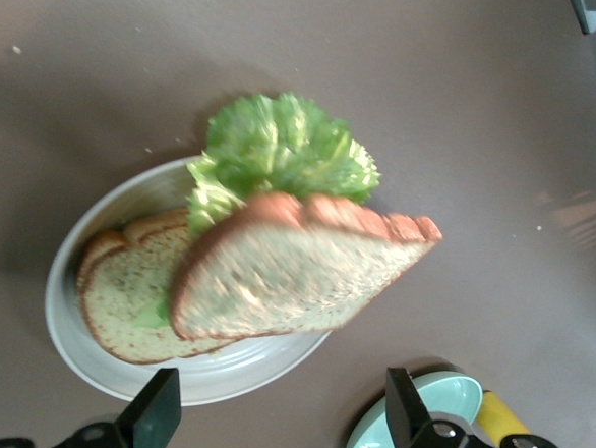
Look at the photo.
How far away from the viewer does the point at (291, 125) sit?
21.7 centimetres.
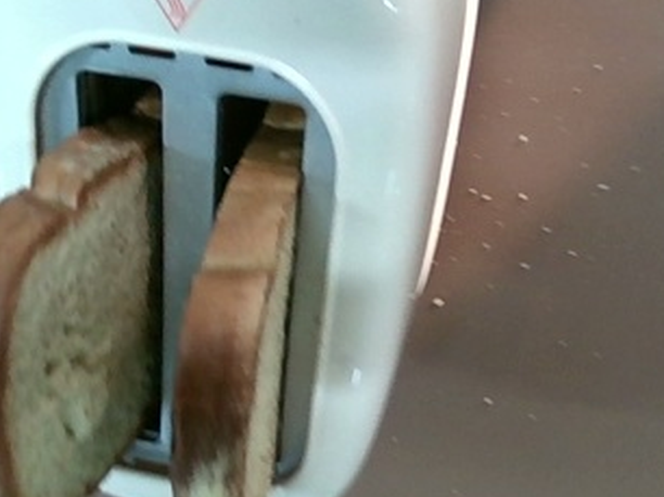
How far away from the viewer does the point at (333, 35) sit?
21.3 centimetres.
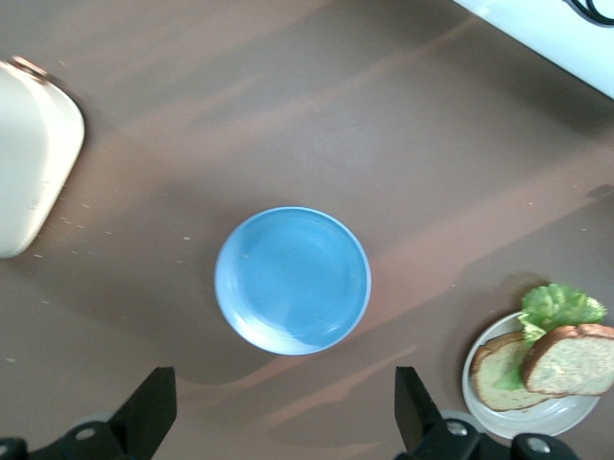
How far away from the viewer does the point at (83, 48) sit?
44.5 centimetres.
